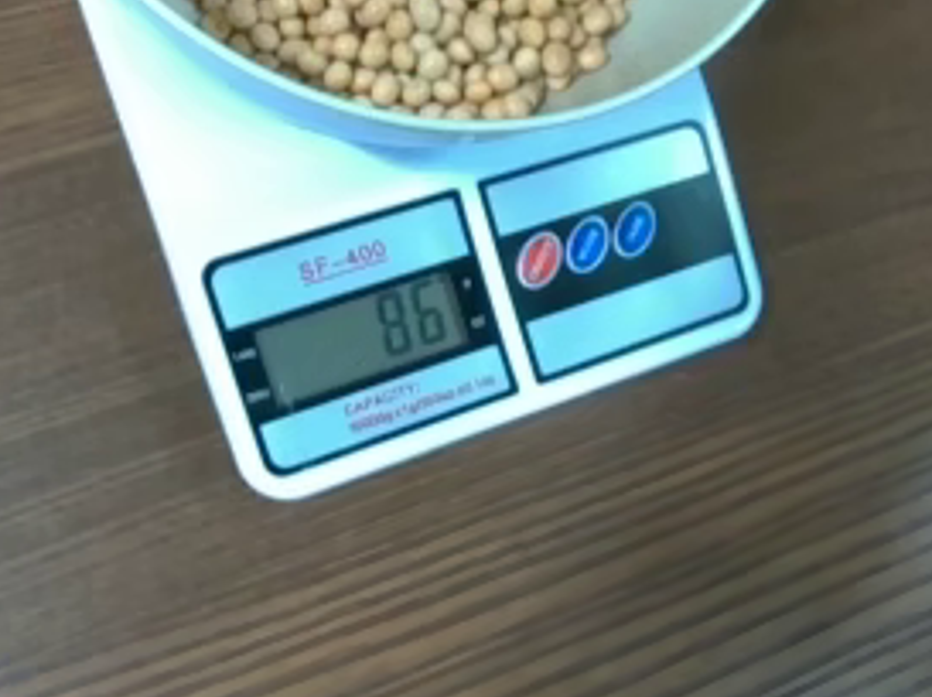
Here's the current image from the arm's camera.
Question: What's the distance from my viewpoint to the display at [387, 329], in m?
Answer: Approximately 0.283 m.

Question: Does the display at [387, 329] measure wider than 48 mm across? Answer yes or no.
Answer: No.

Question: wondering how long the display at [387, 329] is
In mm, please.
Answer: Approximately 50 mm.

